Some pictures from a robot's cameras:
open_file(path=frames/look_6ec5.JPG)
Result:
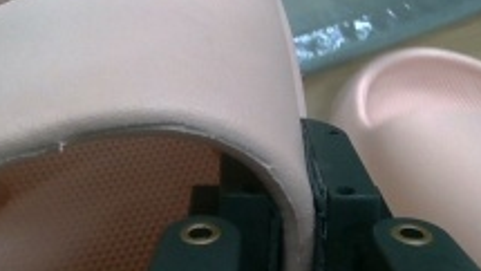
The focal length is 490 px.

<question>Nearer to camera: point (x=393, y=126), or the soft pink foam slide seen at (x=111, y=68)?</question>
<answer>the soft pink foam slide seen at (x=111, y=68)</answer>
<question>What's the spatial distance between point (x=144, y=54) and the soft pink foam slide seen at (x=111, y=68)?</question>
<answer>about 0.007 meters</answer>
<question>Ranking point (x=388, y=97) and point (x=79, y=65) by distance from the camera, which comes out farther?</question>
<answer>point (x=388, y=97)</answer>
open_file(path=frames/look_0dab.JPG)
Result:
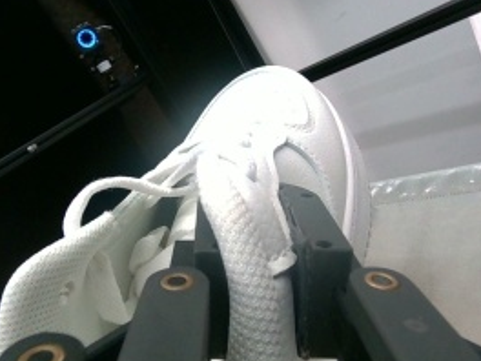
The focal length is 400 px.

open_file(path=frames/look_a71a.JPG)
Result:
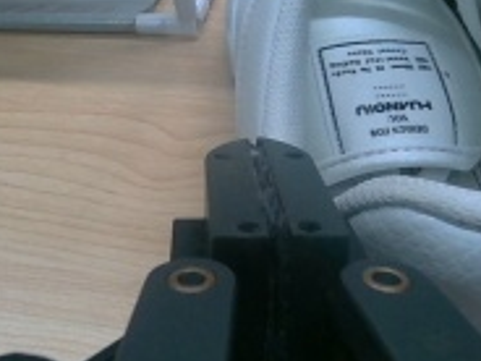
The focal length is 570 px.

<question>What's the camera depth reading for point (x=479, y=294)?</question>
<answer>about 0.093 meters</answer>
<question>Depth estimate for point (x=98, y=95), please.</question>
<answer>about 0.280 meters</answer>
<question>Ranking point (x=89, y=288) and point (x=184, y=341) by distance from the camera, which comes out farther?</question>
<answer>point (x=89, y=288)</answer>
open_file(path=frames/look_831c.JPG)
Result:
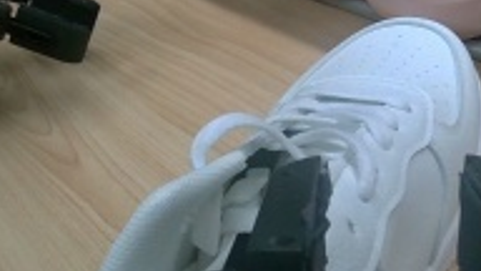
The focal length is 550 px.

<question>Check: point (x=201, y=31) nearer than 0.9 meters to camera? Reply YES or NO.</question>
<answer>YES</answer>
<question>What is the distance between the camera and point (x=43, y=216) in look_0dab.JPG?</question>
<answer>about 1.115 meters</answer>
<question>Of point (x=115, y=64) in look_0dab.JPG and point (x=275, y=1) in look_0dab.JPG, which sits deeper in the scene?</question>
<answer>point (x=275, y=1) in look_0dab.JPG</answer>
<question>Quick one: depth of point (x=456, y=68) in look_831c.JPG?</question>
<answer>about 0.223 meters</answer>
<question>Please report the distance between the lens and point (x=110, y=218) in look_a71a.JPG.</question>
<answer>about 0.226 meters</answer>
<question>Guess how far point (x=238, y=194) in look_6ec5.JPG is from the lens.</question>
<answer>about 0.086 meters</answer>
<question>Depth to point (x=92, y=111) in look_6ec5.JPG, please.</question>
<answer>about 0.081 meters</answer>
